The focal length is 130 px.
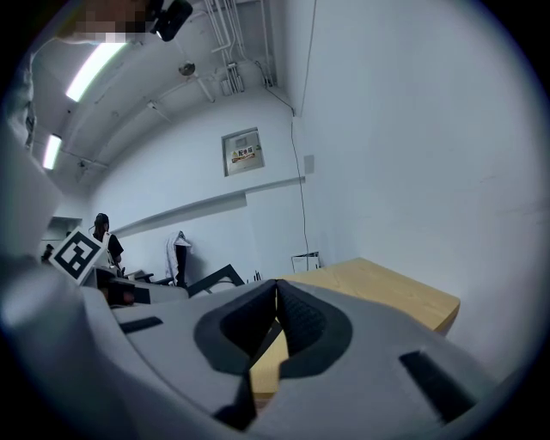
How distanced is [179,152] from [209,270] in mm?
1595

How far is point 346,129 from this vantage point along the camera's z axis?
22.18 inches

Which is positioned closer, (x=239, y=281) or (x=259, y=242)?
(x=239, y=281)

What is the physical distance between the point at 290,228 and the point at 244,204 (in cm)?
57.7

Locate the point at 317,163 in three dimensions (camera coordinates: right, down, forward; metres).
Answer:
(0.373, -0.484, 1.094)

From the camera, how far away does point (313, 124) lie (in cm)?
93.6

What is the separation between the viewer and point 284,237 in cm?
129.8

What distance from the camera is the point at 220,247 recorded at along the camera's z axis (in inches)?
55.70

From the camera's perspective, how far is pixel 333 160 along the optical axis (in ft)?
2.611

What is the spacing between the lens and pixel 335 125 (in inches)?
25.39

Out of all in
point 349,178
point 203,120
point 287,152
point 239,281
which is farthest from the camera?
point 203,120

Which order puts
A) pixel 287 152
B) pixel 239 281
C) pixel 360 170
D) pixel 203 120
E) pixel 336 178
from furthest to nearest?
pixel 203 120 > pixel 287 152 > pixel 336 178 > pixel 360 170 > pixel 239 281

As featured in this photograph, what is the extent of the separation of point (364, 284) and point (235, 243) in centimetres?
127.7

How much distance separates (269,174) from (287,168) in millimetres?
195

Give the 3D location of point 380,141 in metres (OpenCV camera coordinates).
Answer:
(0.408, -0.298, 0.384)

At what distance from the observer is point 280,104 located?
1.331 m

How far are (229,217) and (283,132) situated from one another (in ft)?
3.750

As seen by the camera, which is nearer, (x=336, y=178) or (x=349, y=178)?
(x=349, y=178)

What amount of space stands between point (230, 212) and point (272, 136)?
98.8 cm

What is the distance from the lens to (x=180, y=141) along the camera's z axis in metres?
1.420

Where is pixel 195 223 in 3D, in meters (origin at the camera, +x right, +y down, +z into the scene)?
(-0.994, 0.082, 1.450)

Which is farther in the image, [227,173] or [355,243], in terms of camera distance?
[227,173]

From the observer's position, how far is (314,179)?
4.123 feet
